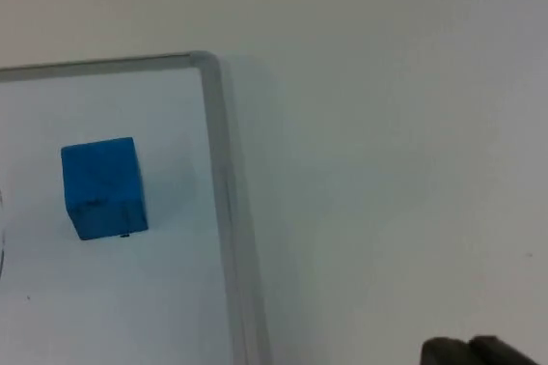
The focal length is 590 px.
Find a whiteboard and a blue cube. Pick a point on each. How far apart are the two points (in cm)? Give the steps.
Whiteboard: at (105, 337), depth ≈ 39.9 cm
Blue cube: at (102, 184), depth ≈ 39.1 cm
Gap in the image plane ≈ 10.3 cm
Depth gap = 39.9 - 39.1 = 0.8 cm
Distance = √(gap in the image plane² + depth gap²) = √(10.3² + 0.8²) = 10.3 cm
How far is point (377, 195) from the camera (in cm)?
45.2
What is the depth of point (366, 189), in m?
0.46
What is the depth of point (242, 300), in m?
0.41
